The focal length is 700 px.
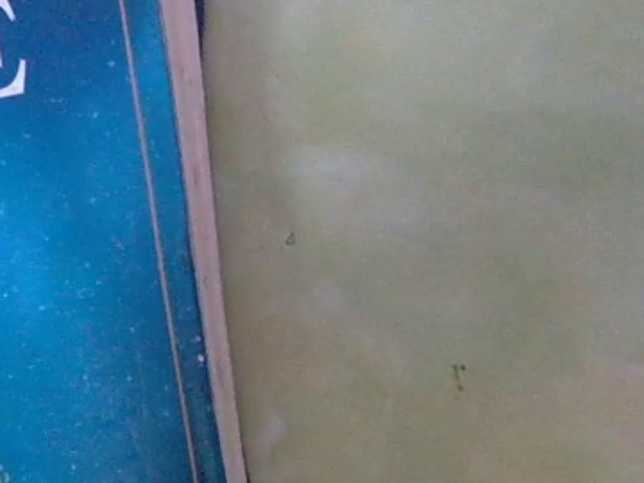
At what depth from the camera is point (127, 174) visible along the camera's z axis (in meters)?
0.10

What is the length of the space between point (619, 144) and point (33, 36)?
0.08 meters

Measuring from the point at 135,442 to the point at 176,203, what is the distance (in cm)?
3.6

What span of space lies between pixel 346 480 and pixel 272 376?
1.8cm

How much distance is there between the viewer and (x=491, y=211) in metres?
0.09

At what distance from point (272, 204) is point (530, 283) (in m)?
0.04

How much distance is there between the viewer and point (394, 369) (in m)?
0.09

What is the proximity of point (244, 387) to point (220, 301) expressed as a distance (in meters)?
0.01

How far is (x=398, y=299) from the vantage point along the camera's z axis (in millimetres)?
92

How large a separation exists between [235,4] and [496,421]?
65mm

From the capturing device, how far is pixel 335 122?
92mm

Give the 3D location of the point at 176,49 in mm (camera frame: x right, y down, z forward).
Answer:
(-20, -26, 93)

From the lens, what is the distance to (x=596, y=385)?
0.282ft

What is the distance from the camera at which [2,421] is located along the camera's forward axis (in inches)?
4.14

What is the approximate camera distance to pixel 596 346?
0.280ft

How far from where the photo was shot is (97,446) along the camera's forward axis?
0.10m

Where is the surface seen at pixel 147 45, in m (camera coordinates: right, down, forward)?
(-0.023, -0.026, 0.093)

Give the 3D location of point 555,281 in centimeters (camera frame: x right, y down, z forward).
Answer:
(2.9, 0.5, 8.6)
